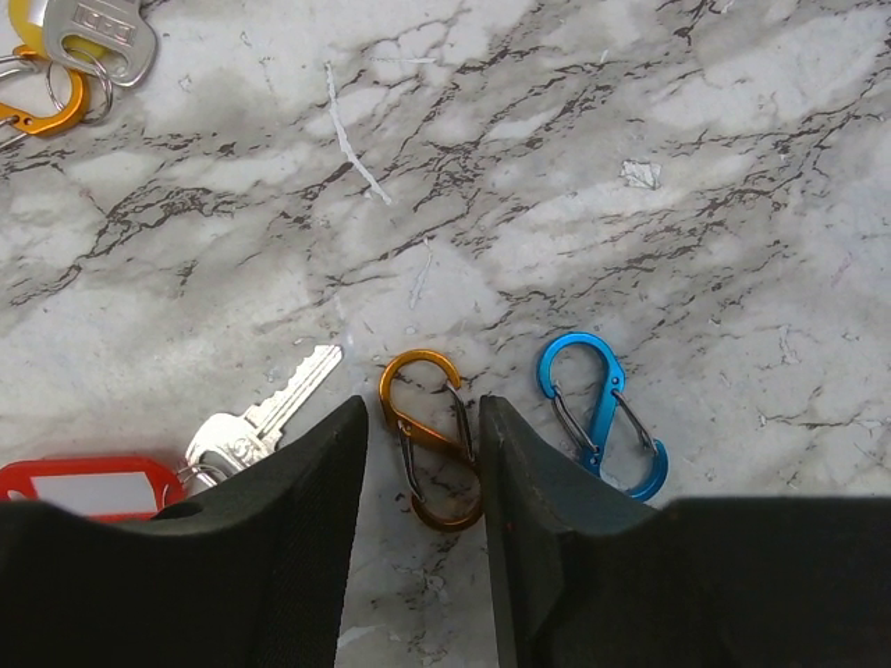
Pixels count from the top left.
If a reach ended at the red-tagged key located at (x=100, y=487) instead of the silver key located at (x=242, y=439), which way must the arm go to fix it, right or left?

right

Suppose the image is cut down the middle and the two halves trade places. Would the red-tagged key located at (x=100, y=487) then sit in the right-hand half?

yes

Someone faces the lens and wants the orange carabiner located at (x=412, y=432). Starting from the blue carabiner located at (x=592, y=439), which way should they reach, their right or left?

right

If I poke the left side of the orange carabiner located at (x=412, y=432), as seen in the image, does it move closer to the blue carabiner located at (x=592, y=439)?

yes

